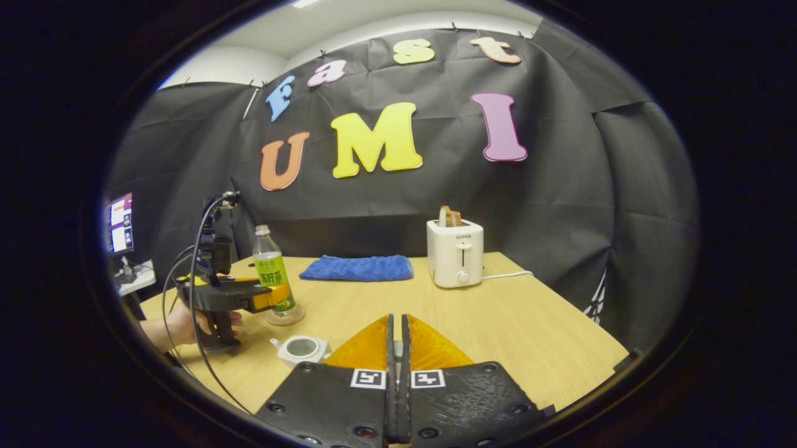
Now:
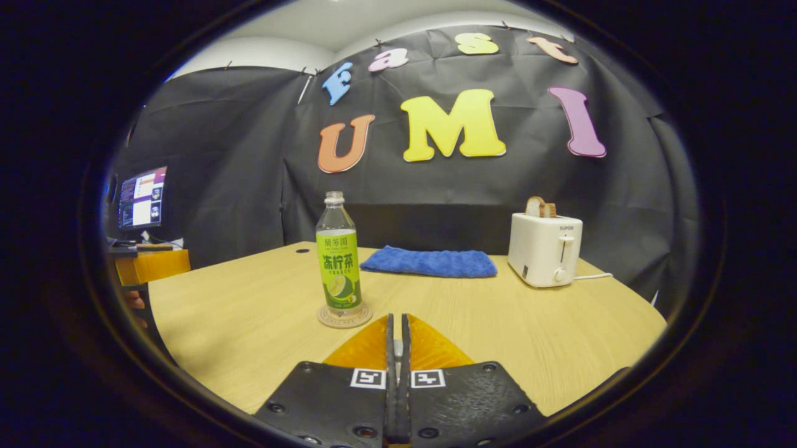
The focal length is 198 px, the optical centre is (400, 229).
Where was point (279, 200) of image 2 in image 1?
[230, 216]
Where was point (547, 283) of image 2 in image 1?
[453, 284]
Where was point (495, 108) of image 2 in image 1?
[416, 121]
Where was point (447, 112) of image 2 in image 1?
[371, 128]
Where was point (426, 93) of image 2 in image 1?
[354, 109]
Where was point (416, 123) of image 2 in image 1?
[343, 140]
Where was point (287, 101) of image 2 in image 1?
[234, 117]
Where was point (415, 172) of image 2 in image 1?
[343, 187]
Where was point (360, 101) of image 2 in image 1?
[297, 117]
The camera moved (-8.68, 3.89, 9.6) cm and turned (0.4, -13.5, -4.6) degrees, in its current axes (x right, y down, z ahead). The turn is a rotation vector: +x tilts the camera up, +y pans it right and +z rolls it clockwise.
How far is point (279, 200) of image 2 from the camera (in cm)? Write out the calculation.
In image 1: (230, 216)
Lens distortion: too large to triangulate
Estimated depth ≈ 96.7 cm
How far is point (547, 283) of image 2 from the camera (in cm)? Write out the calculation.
In image 1: (453, 284)
Lens distortion: too large to triangulate
Estimated depth ≈ 31.7 cm
